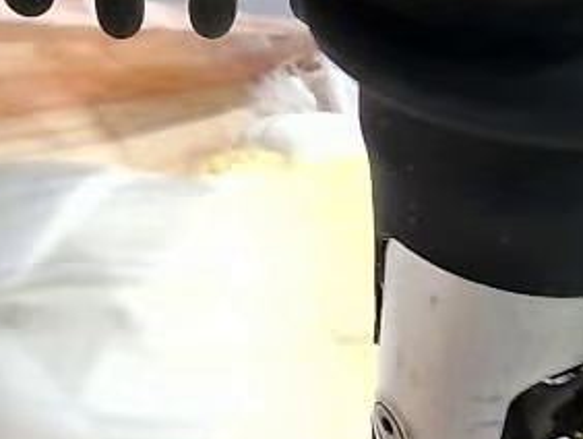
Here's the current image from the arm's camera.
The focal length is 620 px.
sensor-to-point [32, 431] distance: 0.123 metres
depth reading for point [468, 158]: 0.074 metres
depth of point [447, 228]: 0.081 metres
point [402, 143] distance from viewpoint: 0.078 metres
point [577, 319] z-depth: 0.086 metres
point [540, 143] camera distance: 0.066 metres
